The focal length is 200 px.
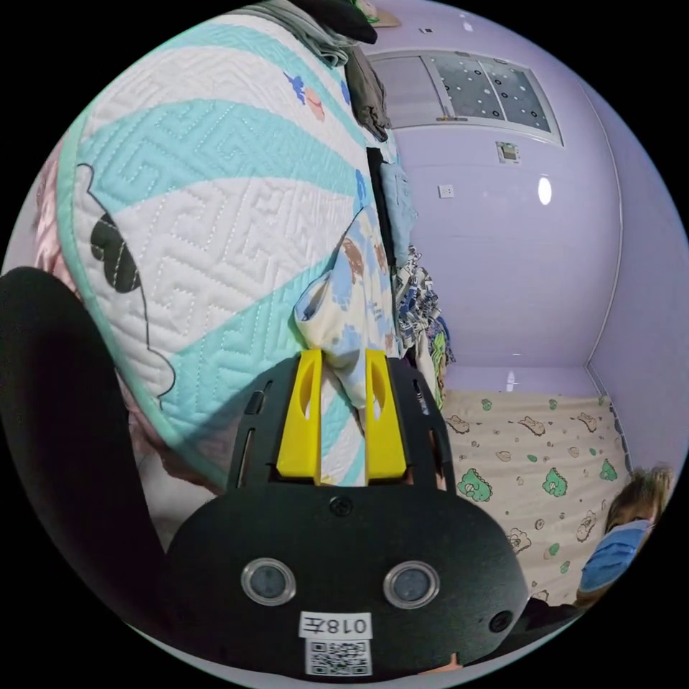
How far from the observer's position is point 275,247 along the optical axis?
0.481ft

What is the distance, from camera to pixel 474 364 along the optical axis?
197.6 cm

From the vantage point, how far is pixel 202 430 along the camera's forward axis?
124 millimetres

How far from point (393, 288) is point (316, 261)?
581mm

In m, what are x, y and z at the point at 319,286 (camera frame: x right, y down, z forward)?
(-0.028, -0.062, 0.192)

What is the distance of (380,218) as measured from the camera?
21.98 inches

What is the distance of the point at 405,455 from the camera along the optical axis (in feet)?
0.216

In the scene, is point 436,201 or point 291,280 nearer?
point 291,280

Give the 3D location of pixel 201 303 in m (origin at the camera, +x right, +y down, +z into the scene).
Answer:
(-0.091, -0.028, 0.104)

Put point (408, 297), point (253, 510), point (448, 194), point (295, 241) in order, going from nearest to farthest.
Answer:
point (253, 510) < point (295, 241) < point (408, 297) < point (448, 194)

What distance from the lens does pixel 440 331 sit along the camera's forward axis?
1.718m

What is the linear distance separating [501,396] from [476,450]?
633 millimetres

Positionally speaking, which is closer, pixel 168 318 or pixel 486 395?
pixel 168 318

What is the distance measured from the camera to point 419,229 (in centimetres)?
145.4

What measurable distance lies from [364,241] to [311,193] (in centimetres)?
19.1

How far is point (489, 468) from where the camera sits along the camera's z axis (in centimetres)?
105.9

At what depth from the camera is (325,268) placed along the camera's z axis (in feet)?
0.752

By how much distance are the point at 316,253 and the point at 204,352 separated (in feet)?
0.498

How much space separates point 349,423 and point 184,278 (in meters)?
0.273

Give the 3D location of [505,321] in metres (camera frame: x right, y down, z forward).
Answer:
(1.542, -0.270, 1.601)

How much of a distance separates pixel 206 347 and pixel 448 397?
191.9cm

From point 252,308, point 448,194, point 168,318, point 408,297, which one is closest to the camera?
point 168,318

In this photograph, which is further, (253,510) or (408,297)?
(408,297)
